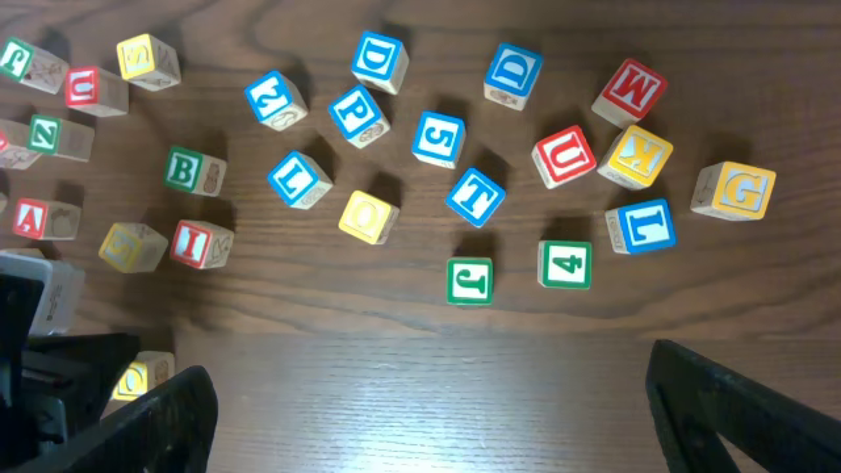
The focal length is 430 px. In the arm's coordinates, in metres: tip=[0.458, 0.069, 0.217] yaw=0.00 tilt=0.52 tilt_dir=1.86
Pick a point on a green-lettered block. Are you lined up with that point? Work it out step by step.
Green-lettered block: at (468, 270)
Going straight down, the gripper lands at: (464, 305)
Offset right in the image ≈ 0.002 m
Offset up in the image ≈ 0.025 m
Image right, in the arm's axes = (cos(yaw), sin(yaw)) = (cos(0.00), sin(0.00)) = (1.000, 0.000)
Image up, in the arm's axes = (-sin(yaw), cos(yaw)) = (0.000, 1.000)
Move = offset right × image right + offset up × image up = 0.002 × (1.000, 0.000) + 0.025 × (0.000, 1.000) = (0.002, 0.025) m
Target = tip + move = (0.458, 0.069) + (0.002, 0.025) = (0.460, 0.094) m
Length of the move = √(0.002² + 0.025²) = 0.025 m
Lined up (within 0.02 m)? 0.025 ≥ 0.02, so no
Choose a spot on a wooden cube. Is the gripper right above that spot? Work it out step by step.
Wooden cube: at (150, 70)
Going straight down, the gripper lands at: (464, 305)
Offset right in the image ≈ -0.240 m
Offset up in the image ≈ 0.176 m
Image right, in the arm's axes = (cos(yaw), sin(yaw)) = (cos(0.00), sin(0.00)) = (1.000, 0.000)
Image up, in the arm's axes = (-sin(yaw), cos(yaw)) = (0.000, 1.000)
Move = offset right × image right + offset up × image up = -0.240 × (1.000, 0.000) + 0.176 × (0.000, 1.000) = (-0.240, 0.176) m
Target = tip + move = (0.458, 0.069) + (-0.240, 0.176) = (0.218, 0.245) m
Length of the move = √((-0.240)² + 0.176²) = 0.298 m
Lined up (within 0.02 m)? 0.298 ≥ 0.02, so no
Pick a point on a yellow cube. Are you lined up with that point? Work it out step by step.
Yellow cube: at (640, 150)
Going straight down, the gripper lands at: (464, 305)
Offset right in the image ≈ 0.112 m
Offset up in the image ≈ 0.101 m
Image right, in the arm's axes = (cos(yaw), sin(yaw)) = (cos(0.00), sin(0.00)) = (1.000, 0.000)
Image up, in the arm's axes = (-sin(yaw), cos(yaw)) = (0.000, 1.000)
Move = offset right × image right + offset up × image up = 0.112 × (1.000, 0.000) + 0.101 × (0.000, 1.000) = (0.112, 0.101) m
Target = tip + move = (0.458, 0.069) + (0.112, 0.101) = (0.570, 0.170) m
Length of the move = √(0.112² + 0.101²) = 0.151 m
Lined up (within 0.02 m)? 0.151 ≥ 0.02, so no
